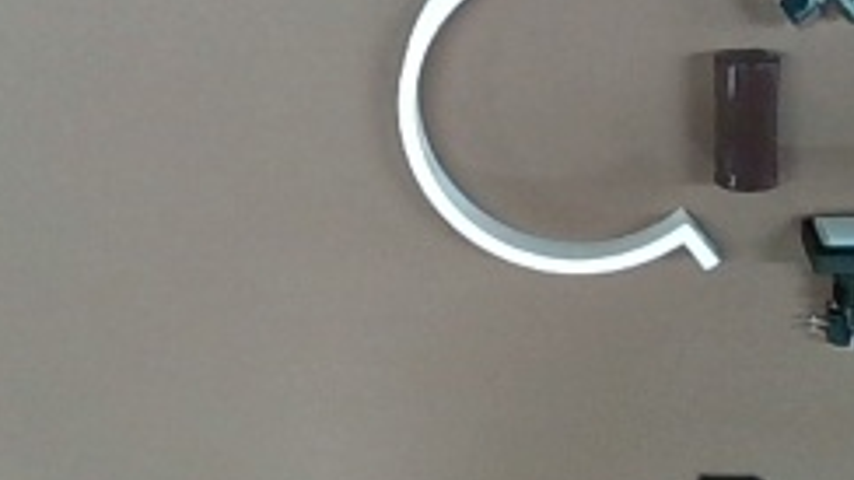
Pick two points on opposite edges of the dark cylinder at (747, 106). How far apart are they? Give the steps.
Real size ≈ 6.4 cm
Endpoints: (747, 50), (747, 190)
Apparent size = 190 - 50 = 140 px
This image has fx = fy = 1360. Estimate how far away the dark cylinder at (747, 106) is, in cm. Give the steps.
Distance = focal length * real size / apparent size = 1360 * 6.4 / 140 = 62.2 cm
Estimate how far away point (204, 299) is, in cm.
68.0
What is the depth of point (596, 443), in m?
0.679
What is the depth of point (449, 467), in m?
0.689
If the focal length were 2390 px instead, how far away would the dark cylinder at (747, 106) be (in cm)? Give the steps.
Distance = focal length * real size / apparent size = 2390 * 6.4 / 140 = 109.3 cm
